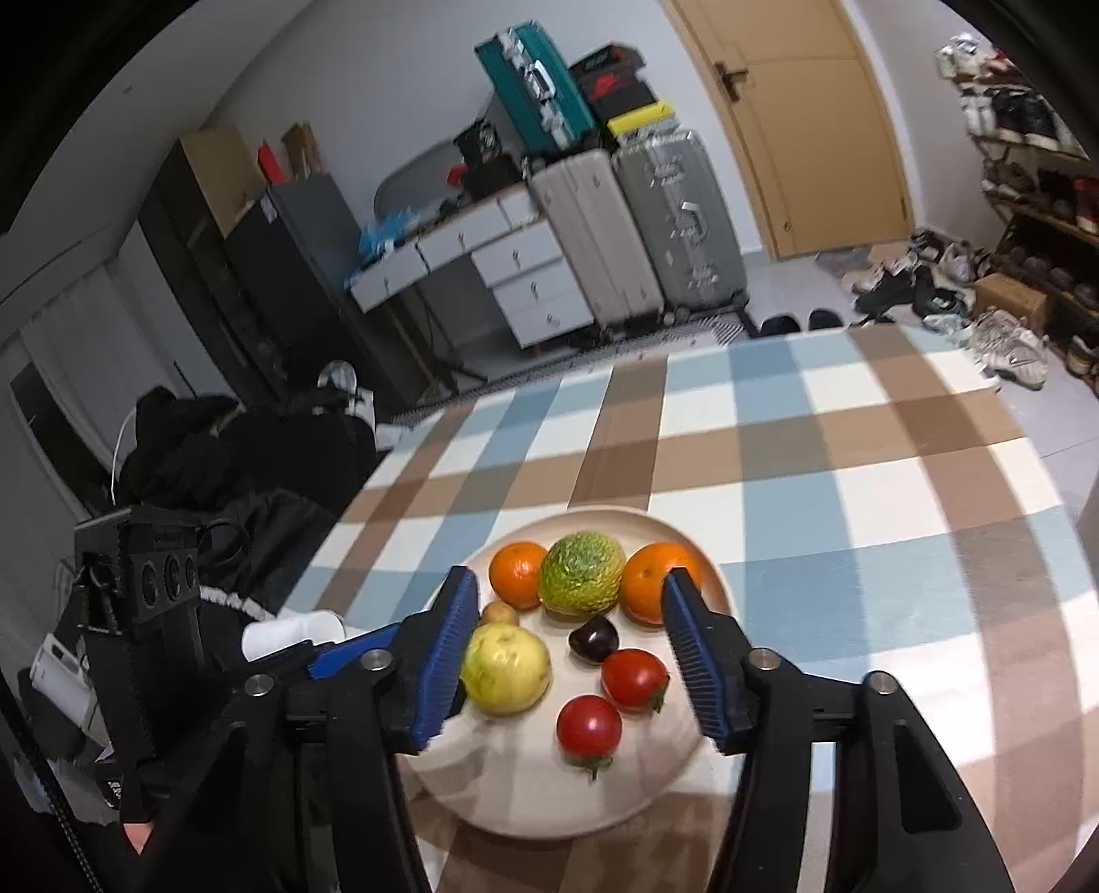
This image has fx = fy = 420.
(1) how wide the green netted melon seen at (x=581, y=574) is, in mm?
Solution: 46 millimeters
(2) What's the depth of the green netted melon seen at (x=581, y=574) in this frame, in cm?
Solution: 22.2 centimeters
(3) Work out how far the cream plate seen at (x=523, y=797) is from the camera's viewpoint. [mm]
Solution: 169 millimeters
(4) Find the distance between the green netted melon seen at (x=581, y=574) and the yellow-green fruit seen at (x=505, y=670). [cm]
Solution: 6.5 centimeters
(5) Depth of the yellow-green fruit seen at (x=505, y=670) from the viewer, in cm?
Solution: 19.5 centimeters
